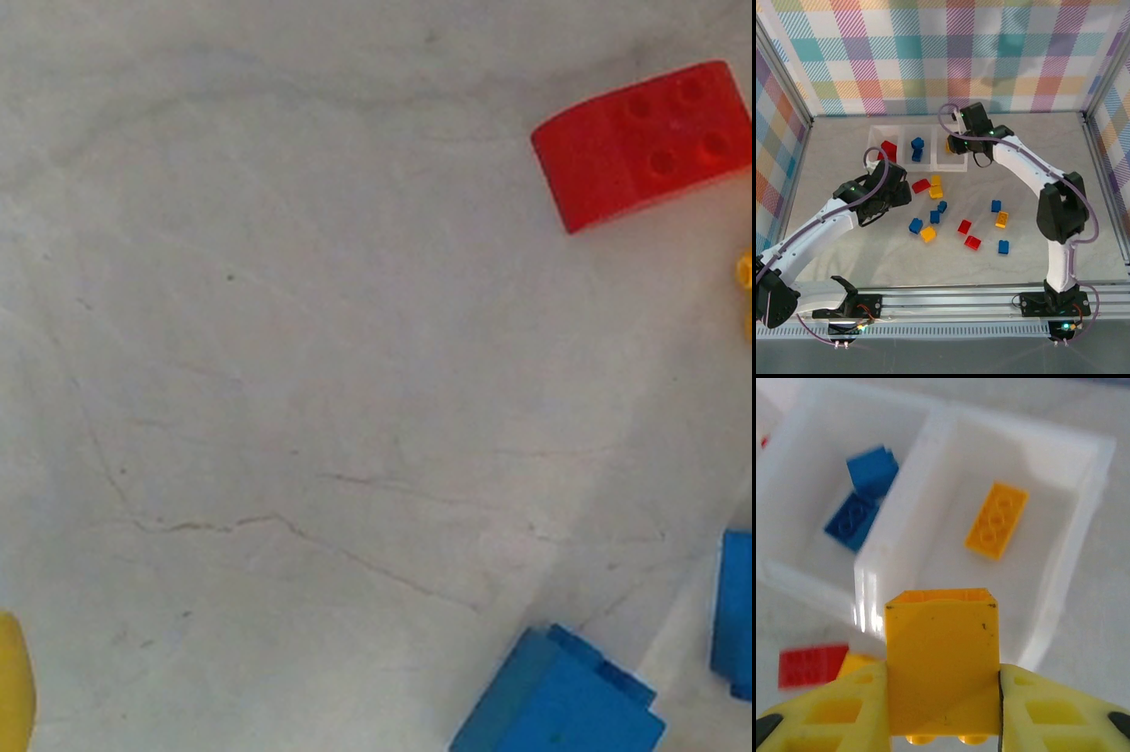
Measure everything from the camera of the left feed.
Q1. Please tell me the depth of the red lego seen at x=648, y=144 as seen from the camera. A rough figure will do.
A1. 26 centimeters.

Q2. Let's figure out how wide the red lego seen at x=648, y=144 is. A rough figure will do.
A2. 3 centimeters.

